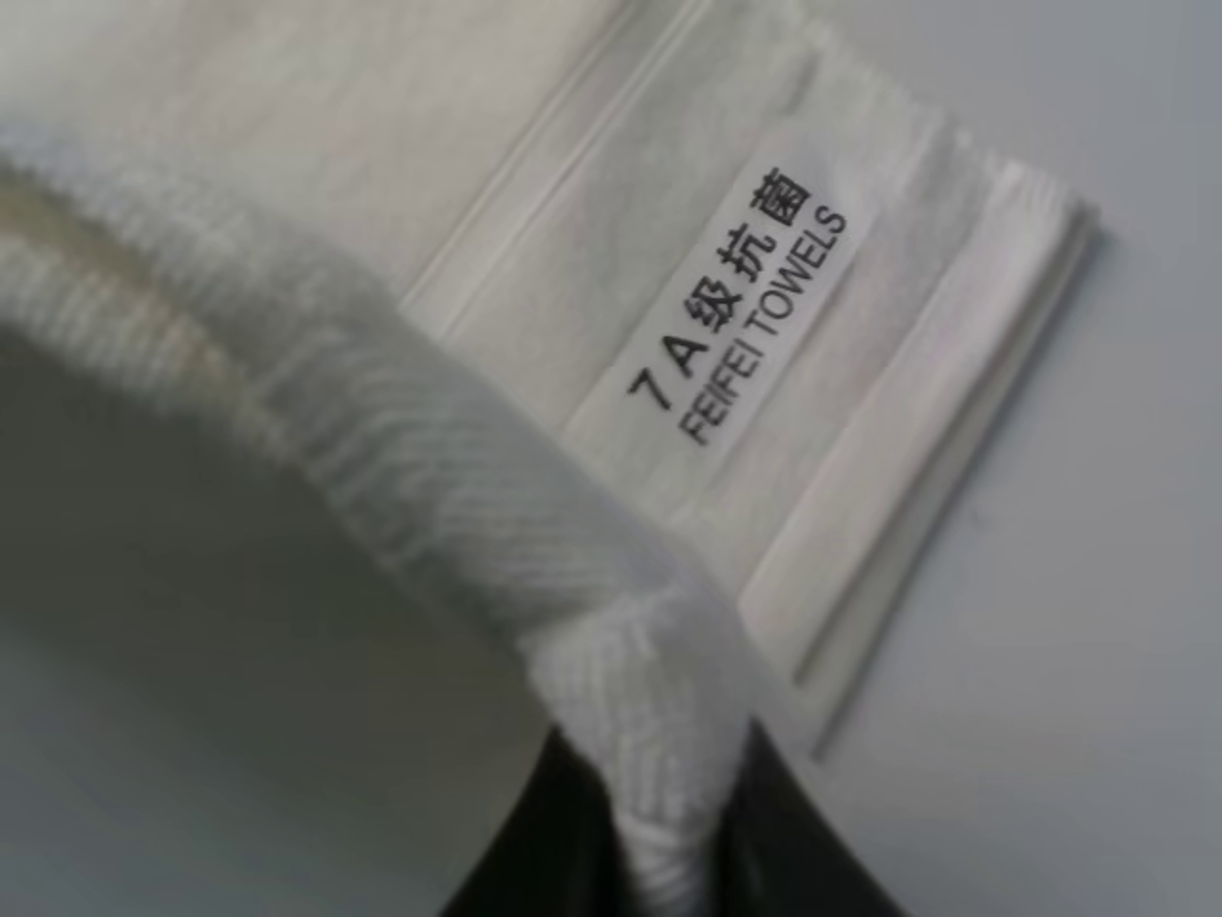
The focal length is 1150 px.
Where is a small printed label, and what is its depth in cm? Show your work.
Location: (701, 362)
Endpoints: (634, 463), (832, 170)
Apparent size = sqrt((832 - 634)**2 + (463 - 170)**2) = 354 px
Physical size ~ 8.0 cm
Distance from the camera = focal length * physical size / apparent size = 1150 * 8.0 / 354 = 26.0 cm
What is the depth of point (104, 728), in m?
0.214
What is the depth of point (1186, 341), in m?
0.261
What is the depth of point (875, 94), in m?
0.261
